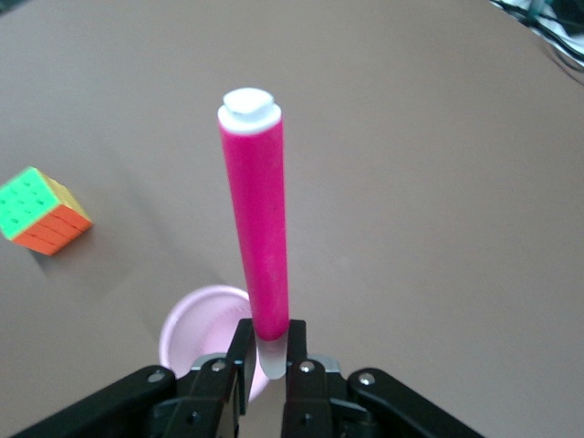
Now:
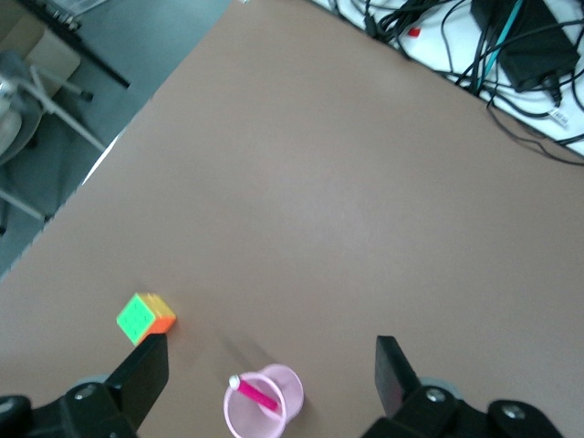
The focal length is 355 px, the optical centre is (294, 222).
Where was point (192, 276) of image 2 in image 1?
[132, 169]
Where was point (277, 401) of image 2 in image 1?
hidden
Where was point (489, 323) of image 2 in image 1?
[545, 274]
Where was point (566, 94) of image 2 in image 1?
out of view
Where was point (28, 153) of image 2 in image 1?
out of view
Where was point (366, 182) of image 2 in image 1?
[398, 92]
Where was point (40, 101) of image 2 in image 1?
out of view
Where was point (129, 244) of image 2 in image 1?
[37, 115]
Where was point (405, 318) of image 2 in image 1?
[438, 257]
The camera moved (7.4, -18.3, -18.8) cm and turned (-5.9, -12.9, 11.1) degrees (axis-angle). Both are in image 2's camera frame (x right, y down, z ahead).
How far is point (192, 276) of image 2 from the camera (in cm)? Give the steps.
Match in image 1: (132, 169)
Lens distortion: small
With the camera's turn undone = (132, 169) rotated by (5.9, 12.9, -11.1) degrees = (209, 160)
Shift in y = 160 - 276 = -116 px
Pixels from centre = 160 - 222 = -62 px
Depth = (focal length * move down - pixels from centre * move ahead) / shift = (355 * (-18.3) - (-62) * (-18.8)) / (-116) = (-6496.5 - 1165.6) / (-116) = -7662.1 / (-116) = 66.1 cm
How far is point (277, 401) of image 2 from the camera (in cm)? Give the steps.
Match in image 1: hidden, so can't triangulate
Estimated depth ≈ 54.2 cm
